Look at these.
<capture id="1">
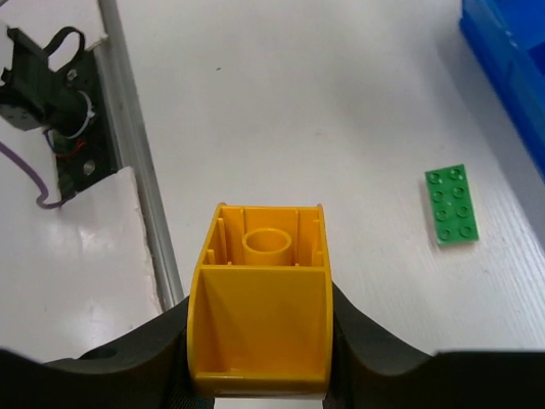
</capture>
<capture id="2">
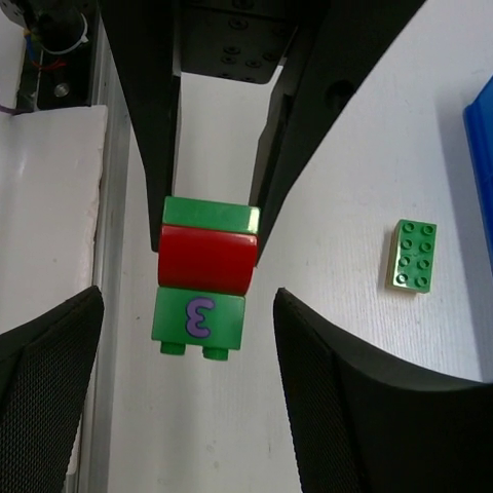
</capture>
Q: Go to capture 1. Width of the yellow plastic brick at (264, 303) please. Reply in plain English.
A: That'd be about 34 millimetres.
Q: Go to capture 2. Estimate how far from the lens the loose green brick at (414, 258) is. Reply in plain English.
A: That's 360 millimetres.
